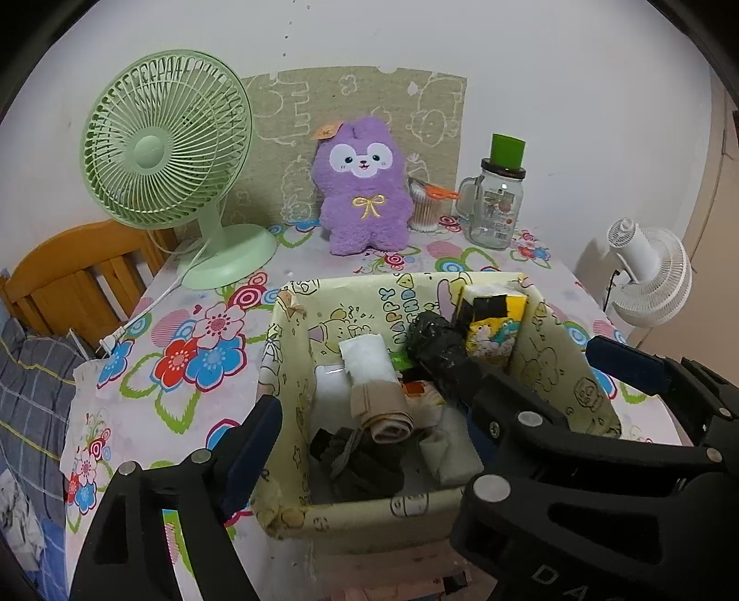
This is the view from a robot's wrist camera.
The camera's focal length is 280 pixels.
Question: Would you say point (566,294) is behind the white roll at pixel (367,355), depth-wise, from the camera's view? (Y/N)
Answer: Y

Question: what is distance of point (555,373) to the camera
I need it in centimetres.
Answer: Looks like 16.6 centimetres.

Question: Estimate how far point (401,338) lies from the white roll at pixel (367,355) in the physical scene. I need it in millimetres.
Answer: roughly 48 millimetres

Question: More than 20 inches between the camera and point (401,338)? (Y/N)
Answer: N

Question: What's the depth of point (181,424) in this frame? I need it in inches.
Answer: 8.2 inches, roughly.

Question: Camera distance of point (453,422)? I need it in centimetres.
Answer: It's roughly 18.5 centimetres from the lens.

